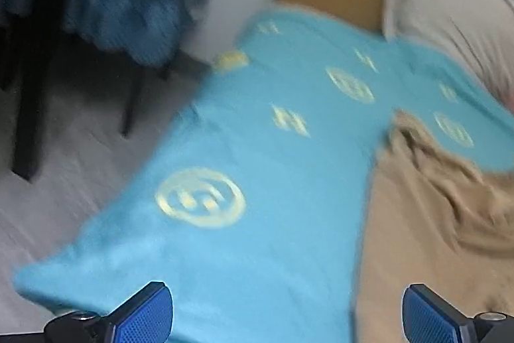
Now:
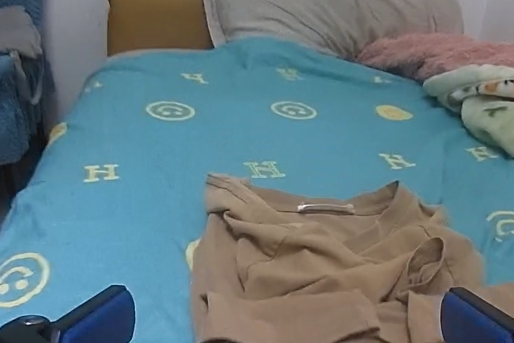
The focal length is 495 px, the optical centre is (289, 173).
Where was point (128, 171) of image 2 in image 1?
[316, 130]
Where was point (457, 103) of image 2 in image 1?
out of view
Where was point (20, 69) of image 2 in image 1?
out of view
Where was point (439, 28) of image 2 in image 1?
out of view
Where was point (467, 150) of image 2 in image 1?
out of view
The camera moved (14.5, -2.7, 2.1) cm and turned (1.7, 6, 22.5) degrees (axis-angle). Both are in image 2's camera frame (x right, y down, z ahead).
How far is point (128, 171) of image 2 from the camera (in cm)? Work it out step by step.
Match in image 1: (316, 130)
Lens distortion: too large to triangulate
Depth by eye ≈ 56.4 cm
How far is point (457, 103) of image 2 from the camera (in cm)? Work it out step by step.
Match in image 1: out of view, so can't triangulate
Depth by eye ≈ 87.7 cm
